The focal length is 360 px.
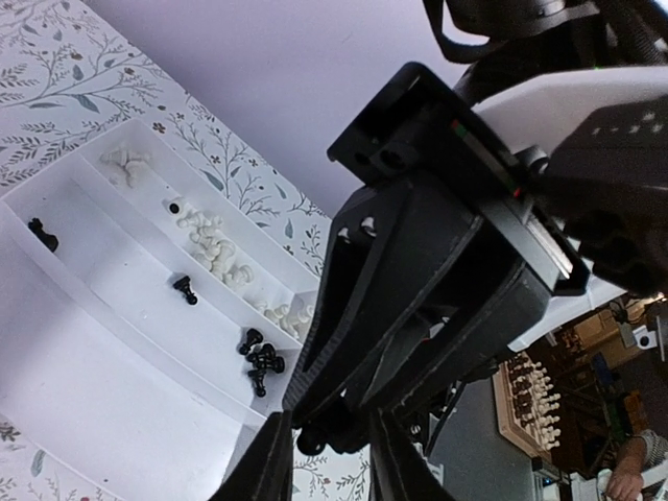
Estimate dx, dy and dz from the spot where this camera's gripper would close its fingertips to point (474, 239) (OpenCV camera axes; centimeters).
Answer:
(4.0, -5.4, 0.1)

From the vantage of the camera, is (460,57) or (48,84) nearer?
(460,57)

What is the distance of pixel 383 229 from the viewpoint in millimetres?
92

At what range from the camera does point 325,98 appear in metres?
0.458

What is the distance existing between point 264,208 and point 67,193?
0.760 feet

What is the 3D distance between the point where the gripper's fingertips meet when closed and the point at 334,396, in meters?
0.010

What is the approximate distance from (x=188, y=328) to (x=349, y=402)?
21.0 cm

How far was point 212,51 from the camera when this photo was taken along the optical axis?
1.440 ft

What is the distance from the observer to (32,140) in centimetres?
23.1

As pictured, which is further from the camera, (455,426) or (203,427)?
(455,426)

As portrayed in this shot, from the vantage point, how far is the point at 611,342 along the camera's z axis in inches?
101.63

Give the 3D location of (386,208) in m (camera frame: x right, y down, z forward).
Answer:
(0.015, -0.010, 0.094)

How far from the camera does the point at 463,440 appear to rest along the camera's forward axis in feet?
1.491

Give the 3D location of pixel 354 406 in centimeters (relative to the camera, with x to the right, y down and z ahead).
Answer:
(0.7, 4.6, 9.6)

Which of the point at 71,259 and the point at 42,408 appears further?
the point at 71,259

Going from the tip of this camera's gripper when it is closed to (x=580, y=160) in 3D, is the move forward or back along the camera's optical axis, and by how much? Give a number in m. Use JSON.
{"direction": "back", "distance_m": 0.044}

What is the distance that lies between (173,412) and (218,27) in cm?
47.4

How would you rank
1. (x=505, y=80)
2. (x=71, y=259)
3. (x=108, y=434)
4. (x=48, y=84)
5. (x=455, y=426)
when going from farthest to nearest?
(x=455, y=426), (x=48, y=84), (x=71, y=259), (x=108, y=434), (x=505, y=80)

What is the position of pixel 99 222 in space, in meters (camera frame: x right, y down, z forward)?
(-0.191, -0.019, 0.251)

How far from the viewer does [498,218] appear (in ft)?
0.288

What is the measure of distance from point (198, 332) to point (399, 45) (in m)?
0.405

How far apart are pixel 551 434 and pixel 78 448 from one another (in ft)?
2.858

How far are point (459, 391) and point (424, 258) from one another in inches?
19.22

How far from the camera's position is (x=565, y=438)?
236.4cm

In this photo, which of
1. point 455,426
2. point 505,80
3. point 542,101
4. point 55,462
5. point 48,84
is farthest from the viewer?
point 455,426

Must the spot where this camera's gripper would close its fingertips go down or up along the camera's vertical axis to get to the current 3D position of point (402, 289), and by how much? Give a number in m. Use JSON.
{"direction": "up", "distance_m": 0.041}

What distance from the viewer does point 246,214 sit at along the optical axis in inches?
15.59
